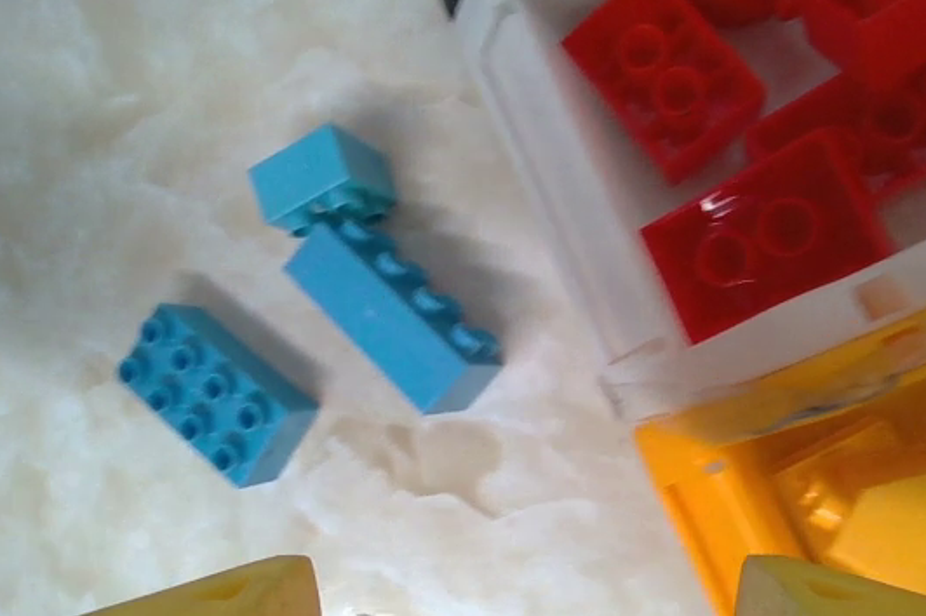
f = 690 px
Is the orange-yellow bin at pixel (697, 481) neither right of the centre nor in the exact middle of the photo?
=> no
To centre the orange-yellow bin at pixel (697, 481) in the shot, which way should the camera pan, left or right?
=> right
